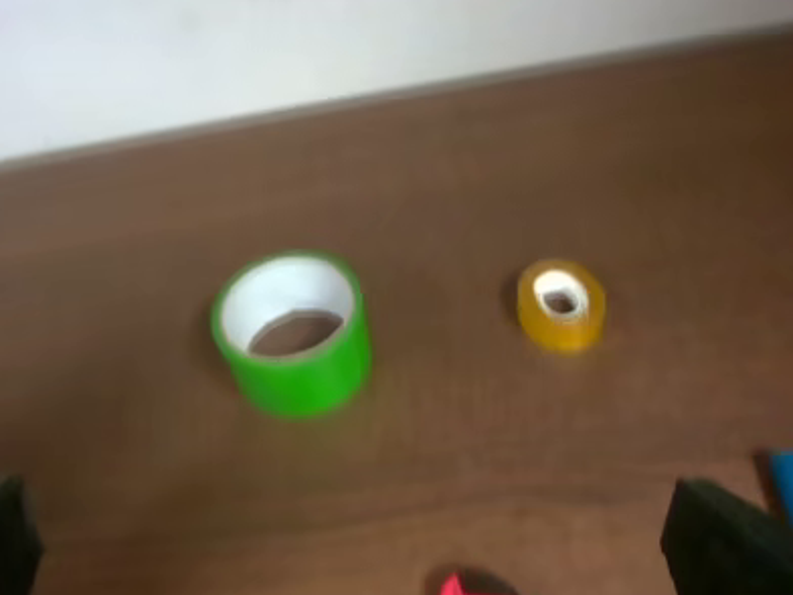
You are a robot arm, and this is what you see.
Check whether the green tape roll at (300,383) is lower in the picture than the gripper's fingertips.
no
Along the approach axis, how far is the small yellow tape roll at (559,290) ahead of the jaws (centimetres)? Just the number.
30.3
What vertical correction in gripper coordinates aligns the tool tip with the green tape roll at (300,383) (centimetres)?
down 14.1
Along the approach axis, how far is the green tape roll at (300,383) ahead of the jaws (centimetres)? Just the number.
23.6
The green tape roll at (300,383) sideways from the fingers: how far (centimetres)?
left 3.2
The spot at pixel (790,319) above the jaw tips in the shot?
yes
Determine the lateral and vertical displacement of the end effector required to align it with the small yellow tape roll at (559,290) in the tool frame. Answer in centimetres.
right 12.8 and down 11.6
